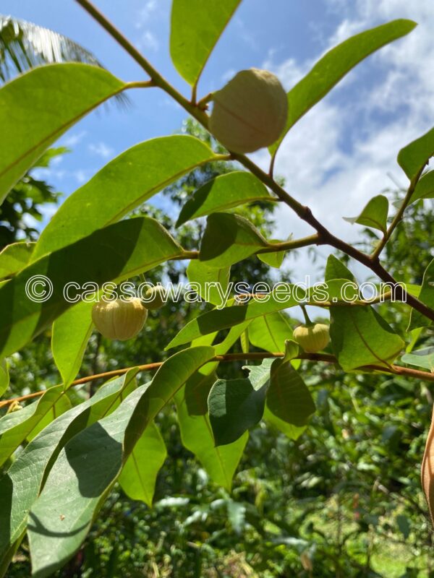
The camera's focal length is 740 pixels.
How wide is the unripe fruit at pixel (x=249, y=111) where the fingers would close on it?
1. 32 mm 2. 17 mm

1

What depth does the camera see the green foliage at pixel (x=339, y=68) at?
1. 343 mm 2. 1018 mm 3. 591 mm 4. 199 mm

1

